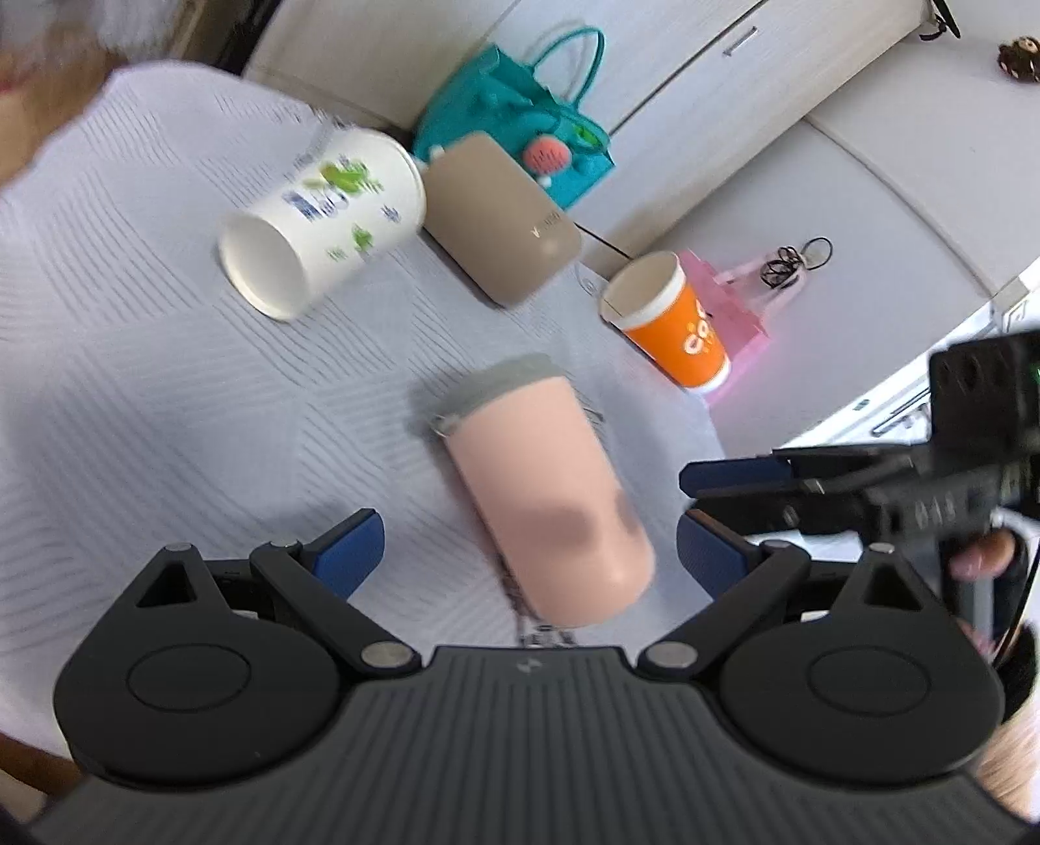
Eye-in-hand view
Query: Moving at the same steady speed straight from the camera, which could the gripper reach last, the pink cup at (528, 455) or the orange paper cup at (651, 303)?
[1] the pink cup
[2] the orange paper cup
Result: [2]
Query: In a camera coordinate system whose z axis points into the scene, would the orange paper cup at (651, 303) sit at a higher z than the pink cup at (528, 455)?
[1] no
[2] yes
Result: [2]
